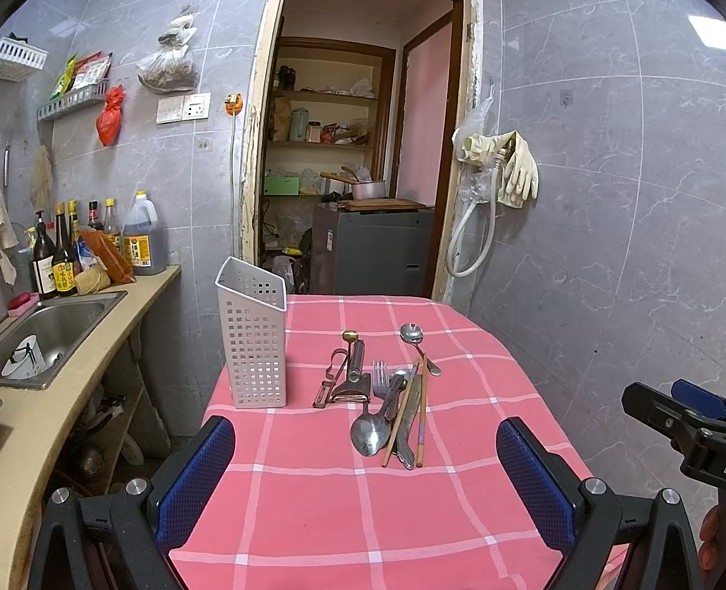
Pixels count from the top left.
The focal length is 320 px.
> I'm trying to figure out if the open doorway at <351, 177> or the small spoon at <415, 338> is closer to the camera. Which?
The small spoon, by the look of it.
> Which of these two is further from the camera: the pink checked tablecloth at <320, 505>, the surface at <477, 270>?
The surface at <477, 270> is more distant.
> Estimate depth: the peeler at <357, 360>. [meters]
0.486 m, roughly.
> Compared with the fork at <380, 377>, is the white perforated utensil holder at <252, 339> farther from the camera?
nope
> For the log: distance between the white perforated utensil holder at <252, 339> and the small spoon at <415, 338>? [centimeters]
Straight line: 32.3 cm.
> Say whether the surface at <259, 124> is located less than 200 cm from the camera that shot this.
yep
